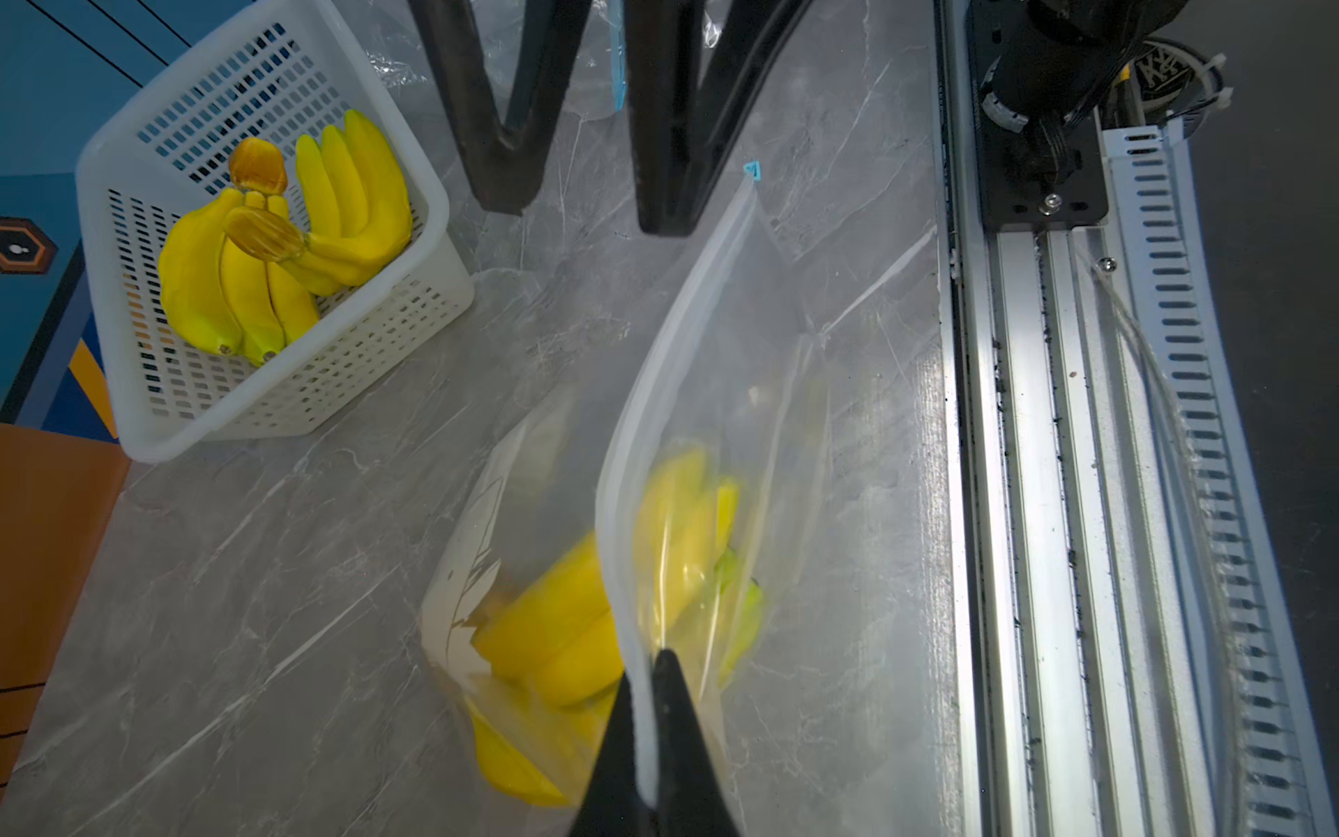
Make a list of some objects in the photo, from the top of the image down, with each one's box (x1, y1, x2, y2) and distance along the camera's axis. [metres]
1. white plastic basket: [76, 0, 473, 462], 0.449 m
2. yellow banana bunch: [227, 110, 412, 293], 0.414 m
3. yellow banana bunch: [158, 188, 244, 355], 0.340 m

